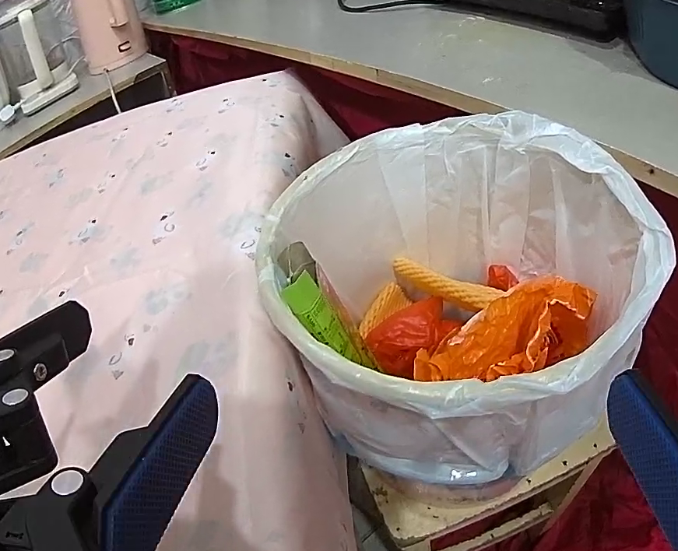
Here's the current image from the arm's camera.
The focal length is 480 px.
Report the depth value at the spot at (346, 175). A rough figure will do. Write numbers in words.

thirty-seven centimetres

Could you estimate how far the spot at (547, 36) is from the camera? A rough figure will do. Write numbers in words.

forty-six centimetres

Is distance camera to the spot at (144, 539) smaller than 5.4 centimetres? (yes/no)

no

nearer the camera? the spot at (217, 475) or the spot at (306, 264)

the spot at (217, 475)

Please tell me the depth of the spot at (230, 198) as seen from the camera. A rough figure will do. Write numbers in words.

thirty-seven centimetres

